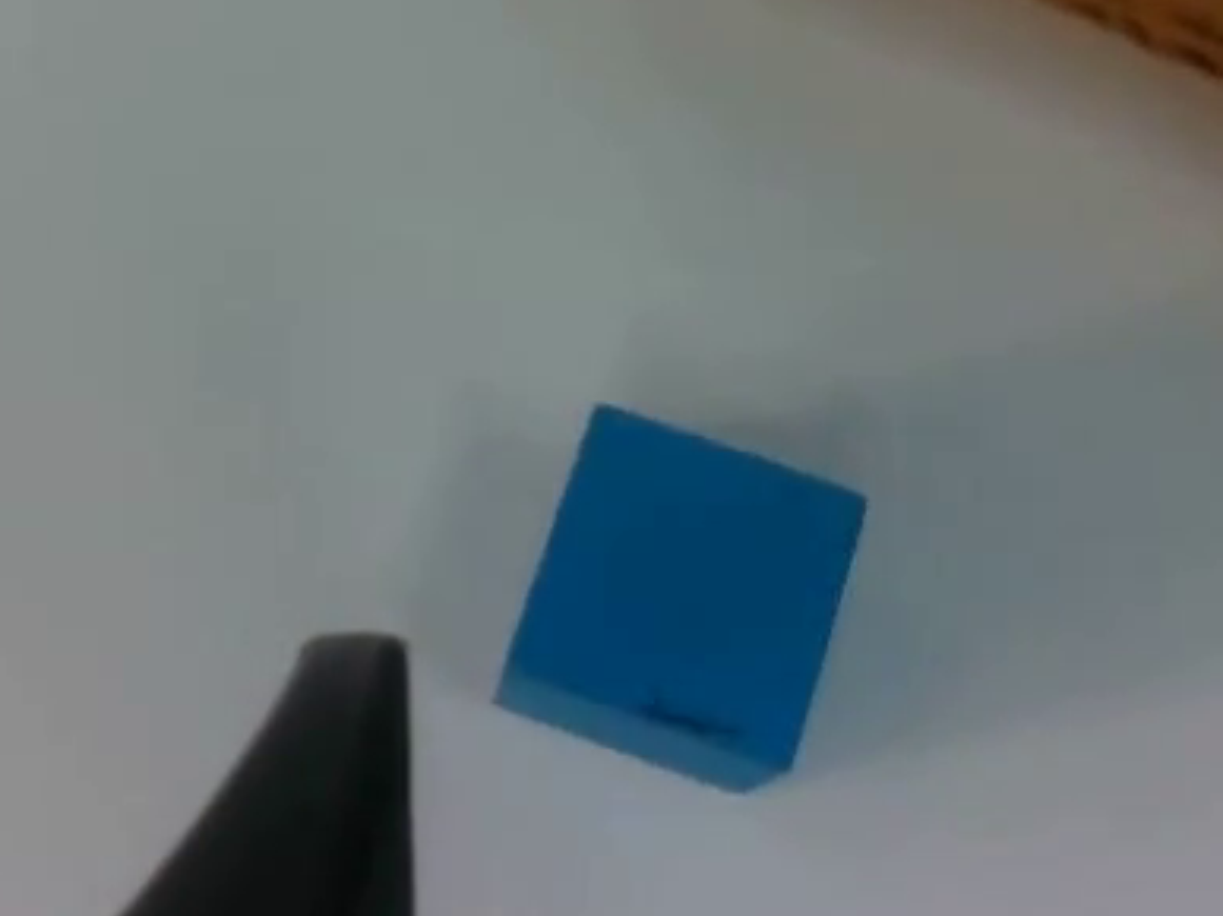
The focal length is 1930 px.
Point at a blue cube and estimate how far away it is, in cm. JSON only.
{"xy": [687, 592], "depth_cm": 32.2}
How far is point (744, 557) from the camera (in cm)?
32.4
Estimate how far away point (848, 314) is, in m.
0.39
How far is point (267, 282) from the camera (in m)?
0.39
